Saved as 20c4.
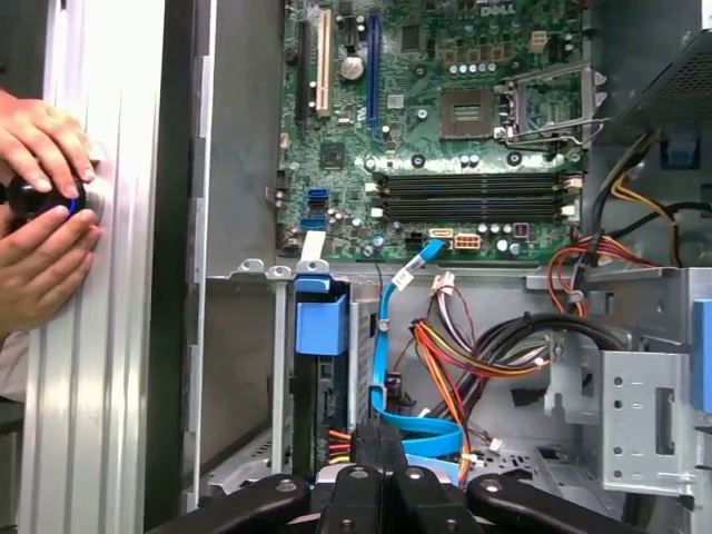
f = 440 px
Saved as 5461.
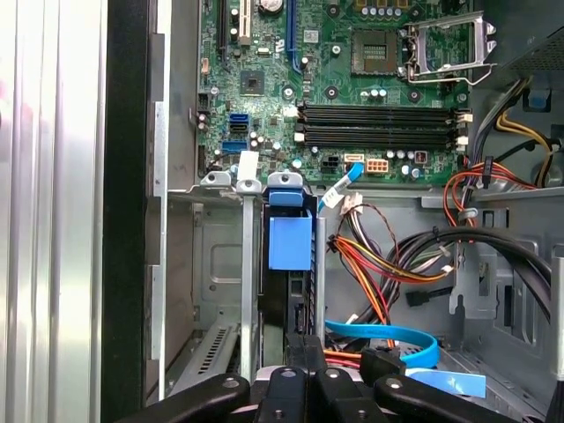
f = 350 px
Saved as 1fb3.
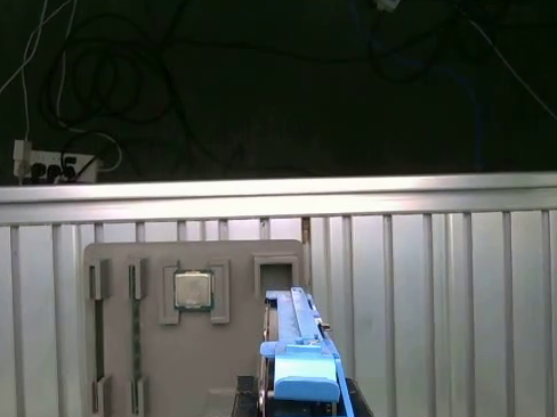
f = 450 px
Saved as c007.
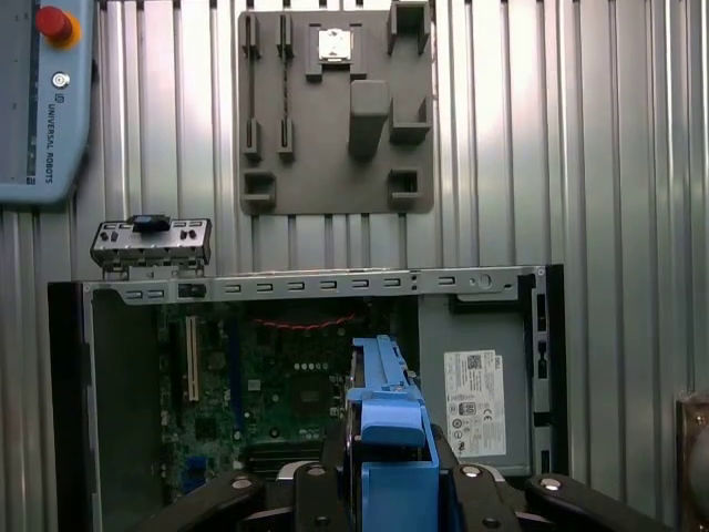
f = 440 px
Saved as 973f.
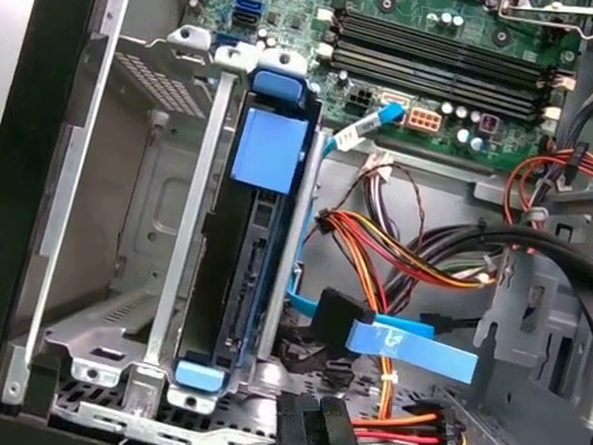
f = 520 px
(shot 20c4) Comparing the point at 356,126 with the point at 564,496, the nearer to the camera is the point at 564,496.
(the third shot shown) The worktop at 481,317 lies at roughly 44 cm from the camera.
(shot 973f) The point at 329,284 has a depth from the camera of 34 cm.
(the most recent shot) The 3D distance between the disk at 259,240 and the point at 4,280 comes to 9 cm.
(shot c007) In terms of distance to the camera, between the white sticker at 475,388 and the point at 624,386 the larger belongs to the point at 624,386.
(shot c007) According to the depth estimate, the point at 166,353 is 45 cm from the camera.
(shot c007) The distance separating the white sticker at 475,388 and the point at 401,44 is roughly 36 cm.
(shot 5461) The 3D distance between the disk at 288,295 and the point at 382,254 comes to 17 cm.
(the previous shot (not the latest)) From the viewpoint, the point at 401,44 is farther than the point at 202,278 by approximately 16 cm.
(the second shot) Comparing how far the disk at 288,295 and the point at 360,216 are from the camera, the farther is the point at 360,216.
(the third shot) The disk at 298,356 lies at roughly 13 cm from the camera.
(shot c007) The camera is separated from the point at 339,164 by 47 cm.
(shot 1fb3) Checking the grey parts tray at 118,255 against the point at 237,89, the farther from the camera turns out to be the point at 237,89.
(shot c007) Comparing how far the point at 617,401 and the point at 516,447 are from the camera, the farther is the point at 617,401.
